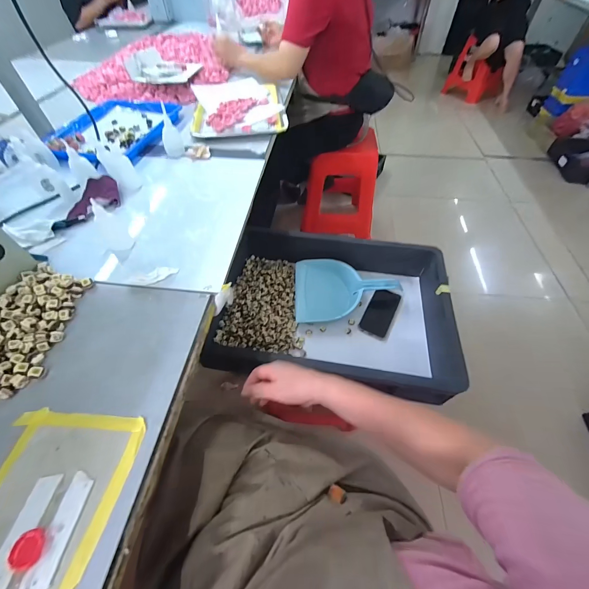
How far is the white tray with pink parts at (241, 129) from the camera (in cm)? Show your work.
Endpoints: (190, 132), (285, 106)
True size ≈ 29.1 cm
Size in pixels = sqrt((285 - 190)^2 + (132 - 106)^2) = 98 px
Focal length ≈ 280 px
Distance from the camera = focal length * true size / size in pixels = 280 * 29.1 / 98 = 83.1 cm
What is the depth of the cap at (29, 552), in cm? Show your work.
Endpoints: (42, 527), (14, 572)
True size ≈ 4.9 cm
Size in pixels = sqrt((42 - 14)^2 + (572 - 527)^2) = 53 px
Distance from the camera = focal length * true size / size in pixels = 280 * 4.9 / 53 = 25.9 cm
